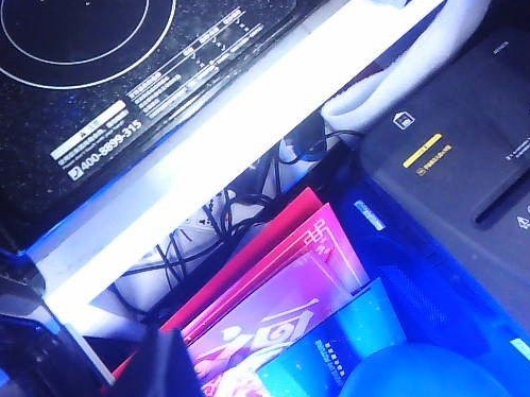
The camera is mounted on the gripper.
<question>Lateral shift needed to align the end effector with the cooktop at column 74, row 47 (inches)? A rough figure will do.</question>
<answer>4 inches to the left</answer>
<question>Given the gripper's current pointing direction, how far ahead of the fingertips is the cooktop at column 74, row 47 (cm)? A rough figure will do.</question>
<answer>29 centimeters</answer>
